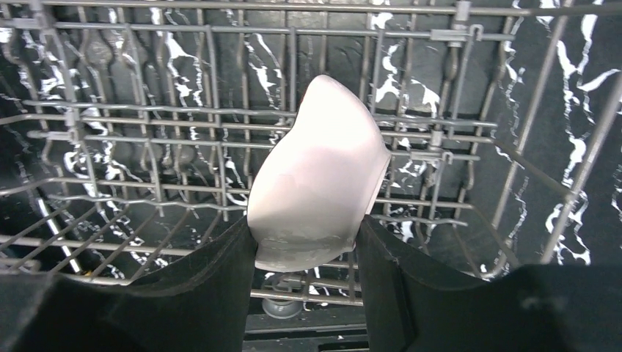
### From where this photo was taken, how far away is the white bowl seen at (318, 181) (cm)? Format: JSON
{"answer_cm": 12.0}

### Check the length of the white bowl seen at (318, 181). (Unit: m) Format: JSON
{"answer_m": 0.082}

